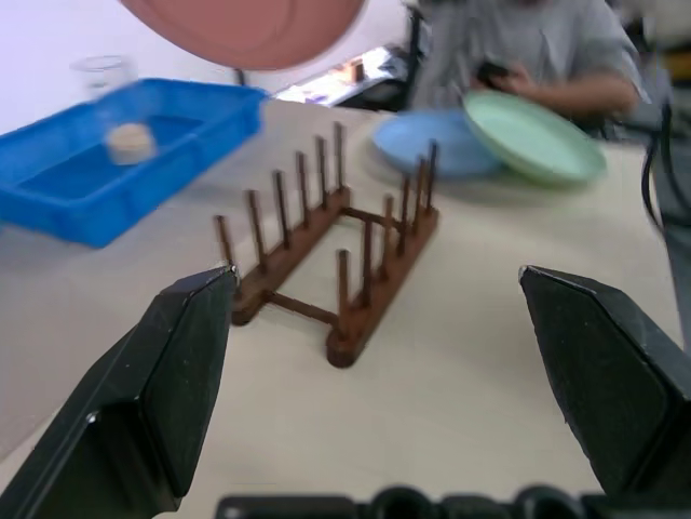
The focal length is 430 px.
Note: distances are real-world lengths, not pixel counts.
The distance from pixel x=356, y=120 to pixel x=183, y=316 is 673 mm.
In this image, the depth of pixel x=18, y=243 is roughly 440 mm.
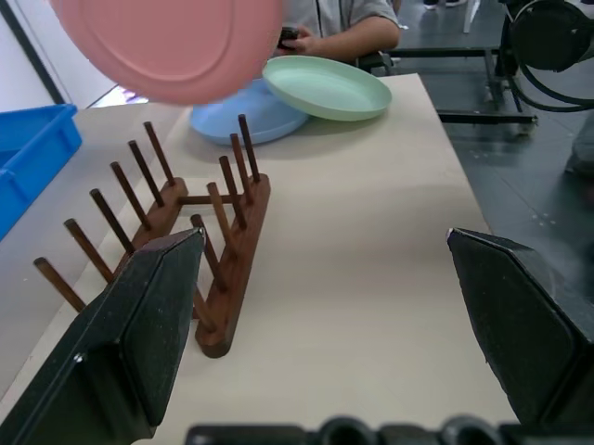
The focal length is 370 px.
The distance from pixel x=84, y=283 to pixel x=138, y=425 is 324 mm.
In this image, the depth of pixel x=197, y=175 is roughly 467 mm.
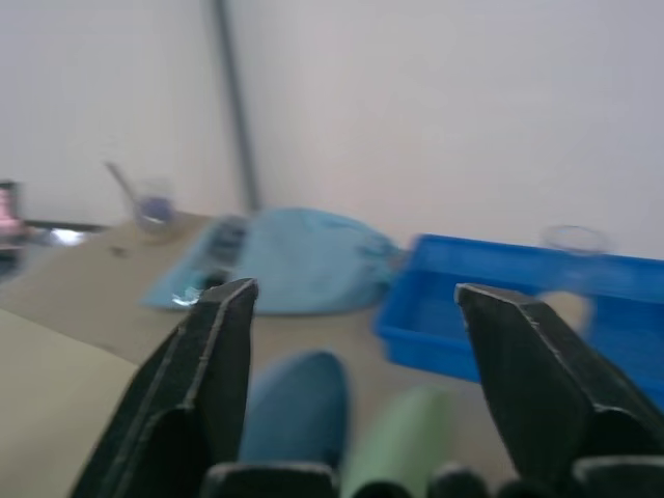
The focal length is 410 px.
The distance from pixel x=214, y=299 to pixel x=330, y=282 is 455 mm.
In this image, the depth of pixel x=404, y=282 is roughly 525 mm.
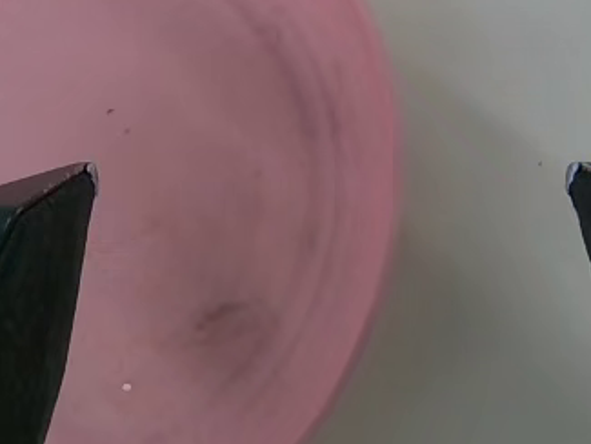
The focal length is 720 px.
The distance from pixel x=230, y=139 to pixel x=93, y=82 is 50 mm.
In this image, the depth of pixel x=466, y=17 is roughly 186 mm.
